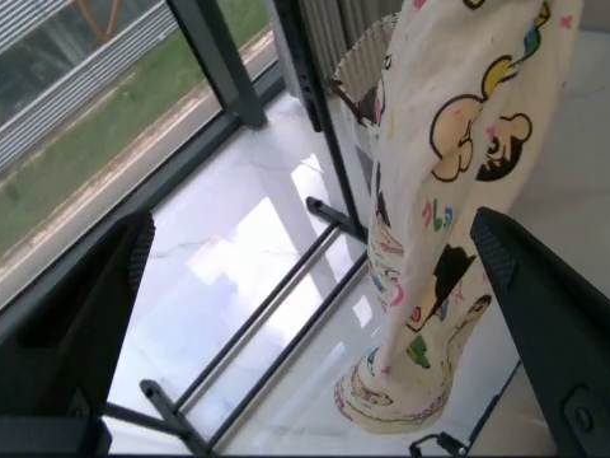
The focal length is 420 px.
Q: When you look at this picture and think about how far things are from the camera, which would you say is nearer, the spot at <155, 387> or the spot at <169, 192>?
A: The spot at <155, 387>
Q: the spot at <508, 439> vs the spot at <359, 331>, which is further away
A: The spot at <359, 331>
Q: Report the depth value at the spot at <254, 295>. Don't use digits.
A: Eighty-three centimetres
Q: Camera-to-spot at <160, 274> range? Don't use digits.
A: Eighty-eight centimetres
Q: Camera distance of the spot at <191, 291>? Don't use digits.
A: Eighty-five centimetres
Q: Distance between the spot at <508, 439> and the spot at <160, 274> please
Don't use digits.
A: Sixty-nine centimetres
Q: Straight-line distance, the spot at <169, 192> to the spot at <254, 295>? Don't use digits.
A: Thirty-six centimetres
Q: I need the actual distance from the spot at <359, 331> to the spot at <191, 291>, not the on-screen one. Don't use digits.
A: Thirty-five centimetres
